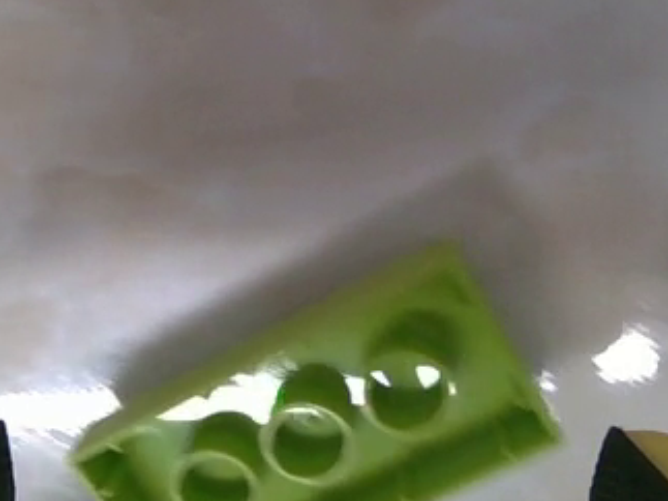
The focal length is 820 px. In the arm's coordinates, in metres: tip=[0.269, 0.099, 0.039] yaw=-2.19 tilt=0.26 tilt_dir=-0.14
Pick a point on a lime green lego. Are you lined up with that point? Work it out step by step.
Lime green lego: at (387, 394)
Where the gripper would land: (317, 374)
Offset right in the picture ≈ 0.010 m
Offset up in the picture ≈ -0.002 m
Picture right, in the arm's axes = (cos(yaw), sin(yaw)) = (cos(-2.19), sin(-2.19)) = (-0.580, -0.814)
Picture up, in the arm's axes = (-sin(yaw), cos(yaw)) = (0.814, -0.580)
Move = offset right × picture right + offset up × picture up = 0.010 × (-0.580, -0.814) + (-0.002) × (0.814, -0.580) = (-0.007, -0.007) m
New position = tip + move = (0.269, 0.099) + (-0.007, -0.007) = (0.262, 0.092) m
Distance to move = √((-0.007)² + (-0.007)²) = 0.010 m
Lined up (within 0.02 m)? 0.010 < 0.02, so yes
